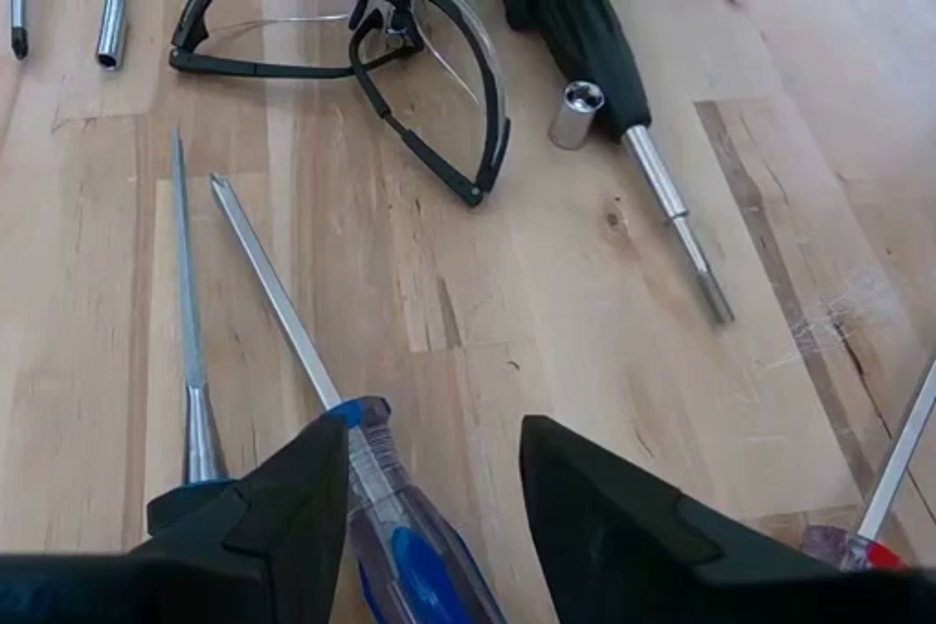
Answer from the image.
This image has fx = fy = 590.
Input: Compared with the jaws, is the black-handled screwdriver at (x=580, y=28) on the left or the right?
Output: right
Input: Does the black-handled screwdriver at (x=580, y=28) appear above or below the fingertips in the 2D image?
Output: above
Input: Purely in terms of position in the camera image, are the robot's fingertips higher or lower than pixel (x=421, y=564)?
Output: higher
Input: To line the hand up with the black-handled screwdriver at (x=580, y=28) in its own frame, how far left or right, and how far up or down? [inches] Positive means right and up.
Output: 2.8, 3.5
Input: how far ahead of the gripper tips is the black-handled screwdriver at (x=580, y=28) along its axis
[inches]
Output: 6.8
